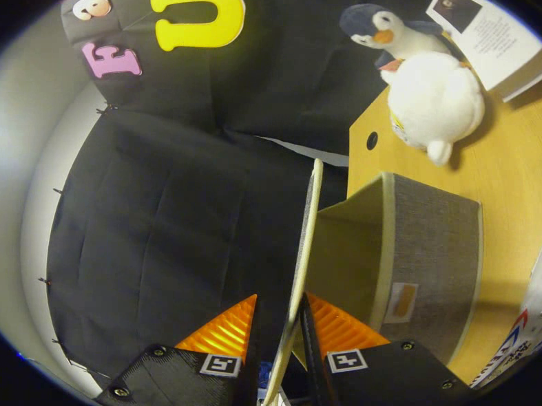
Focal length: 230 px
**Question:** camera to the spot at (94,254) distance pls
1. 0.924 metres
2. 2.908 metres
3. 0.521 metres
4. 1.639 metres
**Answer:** 1.

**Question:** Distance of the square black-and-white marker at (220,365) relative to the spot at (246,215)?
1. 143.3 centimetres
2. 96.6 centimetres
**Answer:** 2.

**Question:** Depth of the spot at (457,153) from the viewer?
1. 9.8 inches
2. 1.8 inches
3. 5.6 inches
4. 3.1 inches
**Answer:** 1.

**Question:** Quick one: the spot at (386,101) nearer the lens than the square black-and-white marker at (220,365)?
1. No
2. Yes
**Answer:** 1.

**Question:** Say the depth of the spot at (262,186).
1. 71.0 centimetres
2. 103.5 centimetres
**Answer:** 2.

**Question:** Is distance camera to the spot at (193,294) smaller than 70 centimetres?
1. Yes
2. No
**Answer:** 2.

